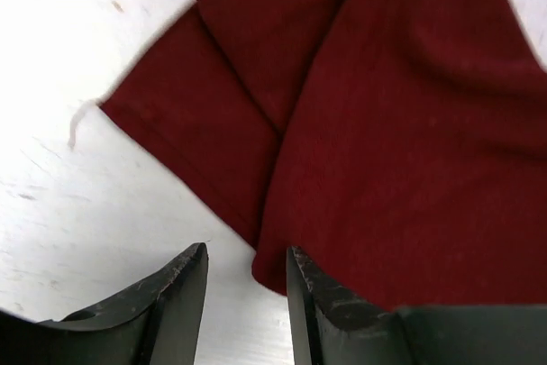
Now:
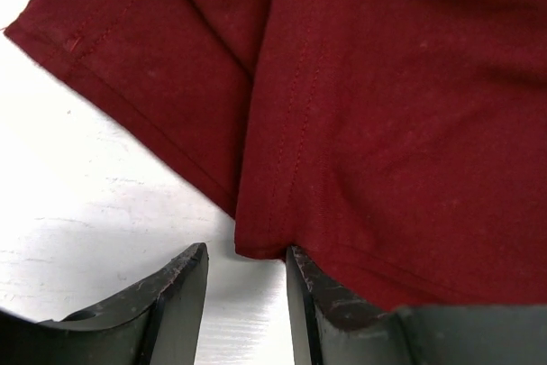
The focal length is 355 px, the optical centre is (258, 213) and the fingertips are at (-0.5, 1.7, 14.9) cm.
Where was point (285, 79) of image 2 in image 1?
[308, 143]
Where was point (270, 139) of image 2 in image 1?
[291, 189]
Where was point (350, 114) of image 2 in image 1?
[364, 175]
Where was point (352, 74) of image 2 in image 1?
[369, 144]
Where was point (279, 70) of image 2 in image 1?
[305, 136]
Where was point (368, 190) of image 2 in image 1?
[378, 241]
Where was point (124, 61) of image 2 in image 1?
[185, 127]
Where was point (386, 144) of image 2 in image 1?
[397, 202]
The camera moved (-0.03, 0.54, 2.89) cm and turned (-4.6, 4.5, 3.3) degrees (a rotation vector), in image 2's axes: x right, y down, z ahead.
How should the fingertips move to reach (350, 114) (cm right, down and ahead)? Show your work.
In image 1: (364, 175)
Lens distortion: small
Corrected for the turn = (364, 175) rotated by (4.6, -4.5, -3.3) degrees = (332, 142)
Disparity in y = 142 − 114 = 28 px
Pixels from centre = 142 − 213 = -71 px
Depth = (focal length × move down − pixels from centre × move ahead) / disparity = (355 × 0.54 − (-71) × 2.89) / 28 = (191.7 − (-205.19)) / 28 = 396.89 / 28 = 14.2 cm
Right of the camera = (x − centre x) × depth / focal length = (350 − 258) × 14.2 / 355 = 3.7 cm
Down from the camera = (y − centre y) × depth / focal length = (114 − 213) × 14.2 / 355 = -4.0 cm
Offset = (right, down, depth) − fingertips = (3.7, -4.0, 14.2) − (-0.5, 1.7, 14.9) = (4.2, -5.7, -0.7) cm
Would the fingertips close on that exact spot? no
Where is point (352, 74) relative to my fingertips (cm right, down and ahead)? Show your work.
In image 1: (369, 144)
Lens distortion: small
Corrected for the turn = (369, 144) rotated by (4.6, -4.5, -3.3) degrees = (336, 110)
Disparity in y = 110 − 74 = 36 px
Pixels from centre = 110 − 213 = -103 px
Depth = (focal length × move down − pixels from centre × move ahead) / disparity = (355 × 0.54 − (-103) × 2.89) / 36 = (191.7 − (-297.67)) / 36 = 489.37 / 36 = 13.6 cm
Right of the camera = (x − centre x) × depth / focal length = (352 − 258) × 13.6 / 355 = 3.6 cm
Down from the camera = (y − centre y) × depth / focal length = (74 − 213) × 13.6 / 355 = -5.3 cm
Offset = (right, down, depth) − fingertips = (3.6, -5.3, 13.6) − (-0.5, 1.7, 14.9) = (4.1, -7.0, -1.3) cm
Would the fingertips close on that exact spot? no
